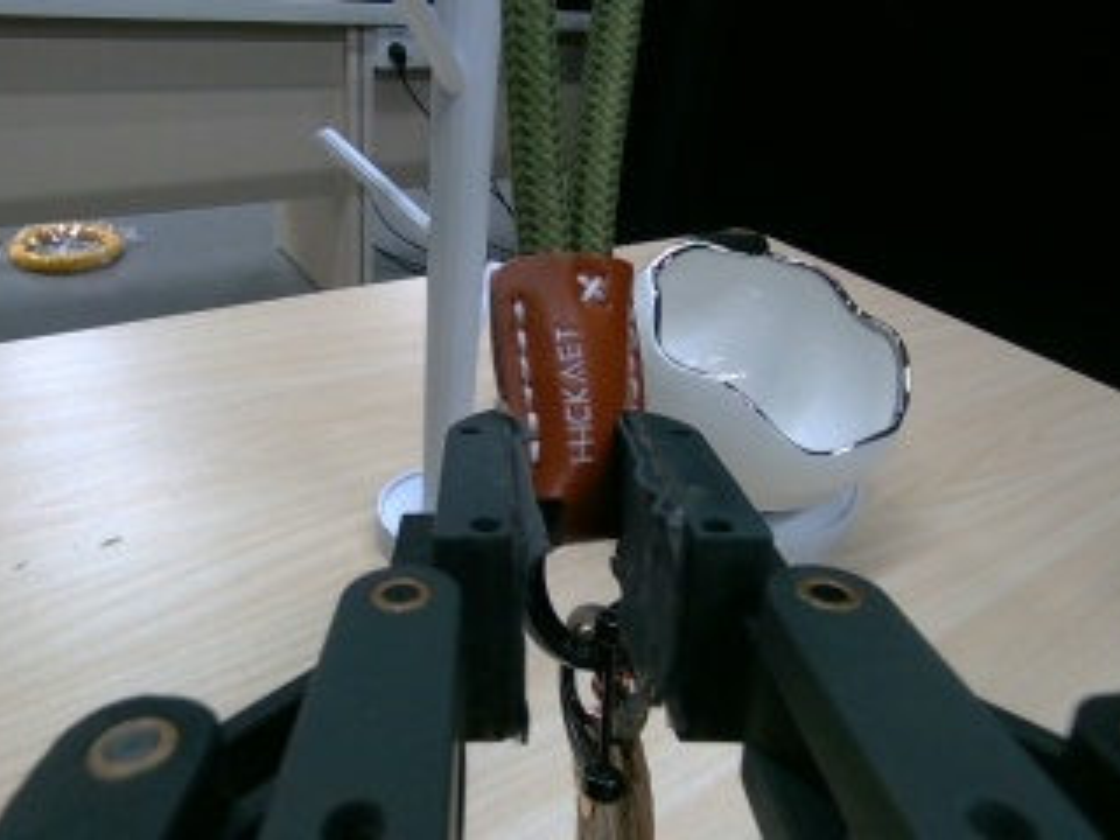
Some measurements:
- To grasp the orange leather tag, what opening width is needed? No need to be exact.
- 20mm
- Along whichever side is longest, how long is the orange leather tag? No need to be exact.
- 40mm
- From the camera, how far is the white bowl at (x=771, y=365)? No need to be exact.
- 393mm
